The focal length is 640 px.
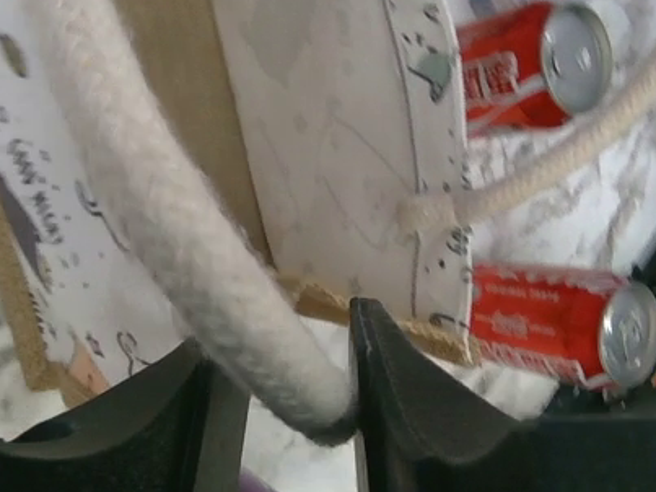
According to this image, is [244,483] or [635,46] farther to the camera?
[635,46]

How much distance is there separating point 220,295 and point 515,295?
304mm

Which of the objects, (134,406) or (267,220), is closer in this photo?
(134,406)

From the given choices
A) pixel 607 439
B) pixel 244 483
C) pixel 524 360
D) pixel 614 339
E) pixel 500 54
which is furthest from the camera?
pixel 524 360

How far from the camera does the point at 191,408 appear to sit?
88 millimetres

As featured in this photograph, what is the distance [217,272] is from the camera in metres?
0.088

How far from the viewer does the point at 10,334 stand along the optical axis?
279mm

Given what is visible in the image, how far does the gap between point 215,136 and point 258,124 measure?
2.5 cm

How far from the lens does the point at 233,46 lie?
299 millimetres

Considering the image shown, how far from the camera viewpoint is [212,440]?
96 millimetres

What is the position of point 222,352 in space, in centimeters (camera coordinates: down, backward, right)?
(1.5, -9.3, -1.5)

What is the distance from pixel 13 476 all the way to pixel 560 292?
336 millimetres

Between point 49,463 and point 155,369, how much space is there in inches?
2.21

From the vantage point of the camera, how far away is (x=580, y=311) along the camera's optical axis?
0.330 m

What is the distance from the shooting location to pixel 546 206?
46.8 centimetres

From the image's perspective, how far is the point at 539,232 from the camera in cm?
46.6

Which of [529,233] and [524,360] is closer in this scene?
[524,360]

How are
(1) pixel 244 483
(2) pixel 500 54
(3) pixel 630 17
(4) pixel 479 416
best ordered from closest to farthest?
(4) pixel 479 416
(1) pixel 244 483
(2) pixel 500 54
(3) pixel 630 17

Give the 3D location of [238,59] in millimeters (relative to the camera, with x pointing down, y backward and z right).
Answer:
(-88, -300, -42)

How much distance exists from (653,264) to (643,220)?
0.039 meters

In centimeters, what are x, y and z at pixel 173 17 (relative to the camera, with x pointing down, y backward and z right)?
(-10.7, -29.6, -7.3)

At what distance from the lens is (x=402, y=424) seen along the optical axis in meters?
0.077

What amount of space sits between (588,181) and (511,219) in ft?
0.301
